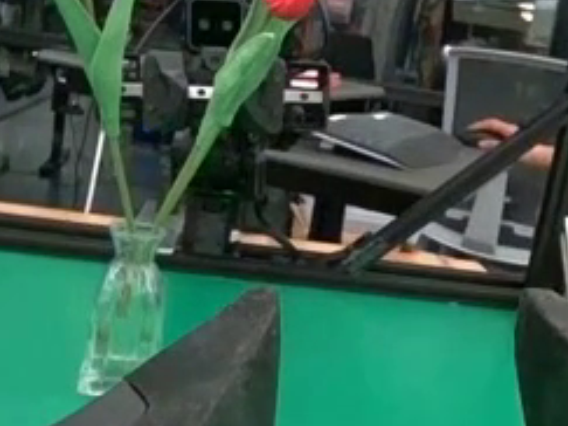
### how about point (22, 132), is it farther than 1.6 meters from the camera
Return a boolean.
true

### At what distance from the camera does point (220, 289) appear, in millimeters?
736 millimeters

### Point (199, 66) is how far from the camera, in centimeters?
58.6 centimeters

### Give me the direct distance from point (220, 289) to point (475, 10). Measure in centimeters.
348.8 centimeters

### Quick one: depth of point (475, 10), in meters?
3.861 meters

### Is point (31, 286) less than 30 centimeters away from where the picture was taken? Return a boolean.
false

